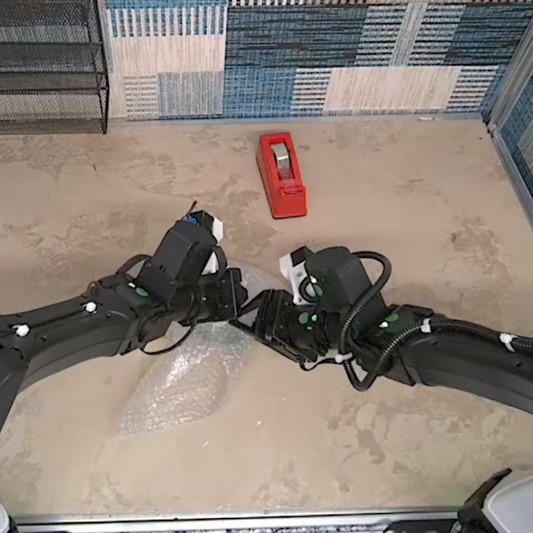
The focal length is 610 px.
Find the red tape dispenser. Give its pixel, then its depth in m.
(276, 155), 1.079 m
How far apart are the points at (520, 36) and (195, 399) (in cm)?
87.3
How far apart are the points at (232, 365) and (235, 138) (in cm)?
49.4
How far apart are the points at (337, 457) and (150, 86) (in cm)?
72.9
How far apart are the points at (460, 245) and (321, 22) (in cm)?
46.1
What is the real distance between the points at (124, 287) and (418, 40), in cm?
77.8
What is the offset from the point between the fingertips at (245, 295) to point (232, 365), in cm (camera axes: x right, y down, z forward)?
-2.3, 9.0, -4.0
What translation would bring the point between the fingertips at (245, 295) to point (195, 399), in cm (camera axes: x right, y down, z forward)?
-7.3, 14.8, -1.3
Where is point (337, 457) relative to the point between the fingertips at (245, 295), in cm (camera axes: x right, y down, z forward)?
11.9, 21.1, -5.8
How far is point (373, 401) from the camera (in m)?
0.879
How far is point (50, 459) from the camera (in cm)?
83.6
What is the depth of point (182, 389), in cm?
88.7
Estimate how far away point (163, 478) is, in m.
0.815
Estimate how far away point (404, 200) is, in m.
1.111
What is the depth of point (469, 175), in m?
1.148
